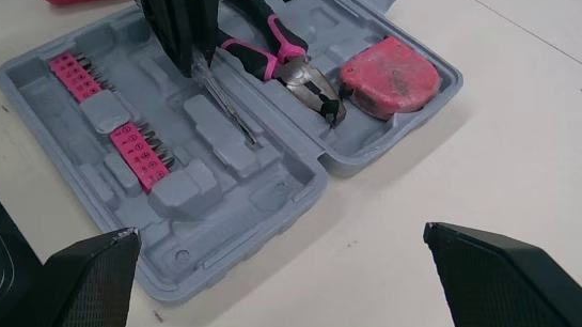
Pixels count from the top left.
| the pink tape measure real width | 6 cm |
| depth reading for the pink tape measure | 28 cm |
